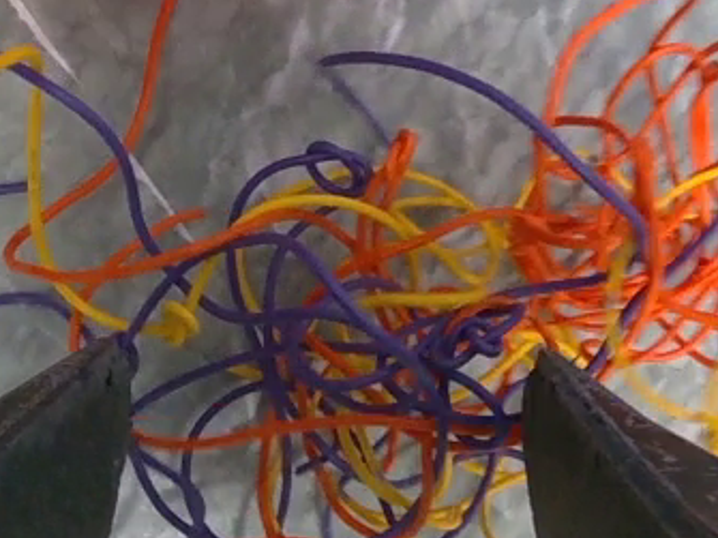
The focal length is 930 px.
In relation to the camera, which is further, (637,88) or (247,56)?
(637,88)

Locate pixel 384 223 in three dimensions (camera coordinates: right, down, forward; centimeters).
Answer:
(0.5, -0.9, 18.4)

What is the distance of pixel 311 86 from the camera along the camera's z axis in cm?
18.8

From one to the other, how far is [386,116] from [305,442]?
7.0 cm

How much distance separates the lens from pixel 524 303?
0.183 metres

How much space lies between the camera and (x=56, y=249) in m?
0.174

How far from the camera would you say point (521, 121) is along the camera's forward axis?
0.669 feet

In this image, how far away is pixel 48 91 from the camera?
170 millimetres

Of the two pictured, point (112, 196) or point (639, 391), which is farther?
point (639, 391)

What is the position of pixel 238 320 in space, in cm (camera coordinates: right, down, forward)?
(-2.4, 1.0, 18.4)

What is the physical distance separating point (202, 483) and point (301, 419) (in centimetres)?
2.4

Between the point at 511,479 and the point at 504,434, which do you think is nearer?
the point at 504,434

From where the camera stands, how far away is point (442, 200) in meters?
0.198

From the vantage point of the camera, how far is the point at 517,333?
7.65 inches

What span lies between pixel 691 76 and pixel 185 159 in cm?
12.2

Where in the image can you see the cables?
(423,314)

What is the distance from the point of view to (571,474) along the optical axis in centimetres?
11.0

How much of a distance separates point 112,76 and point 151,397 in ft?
0.206
